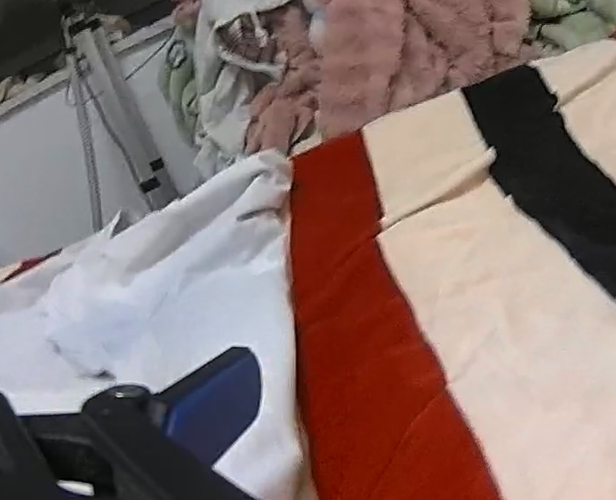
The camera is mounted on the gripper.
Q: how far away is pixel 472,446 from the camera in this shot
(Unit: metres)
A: 0.303 metres.
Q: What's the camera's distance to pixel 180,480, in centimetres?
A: 7.5 centimetres.
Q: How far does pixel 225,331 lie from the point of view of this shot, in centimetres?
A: 47.5 centimetres.
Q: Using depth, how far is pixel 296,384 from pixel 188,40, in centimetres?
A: 122.5 centimetres.
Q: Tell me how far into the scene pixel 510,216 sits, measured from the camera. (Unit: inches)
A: 19.6 inches.
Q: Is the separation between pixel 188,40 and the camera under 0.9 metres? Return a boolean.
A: False
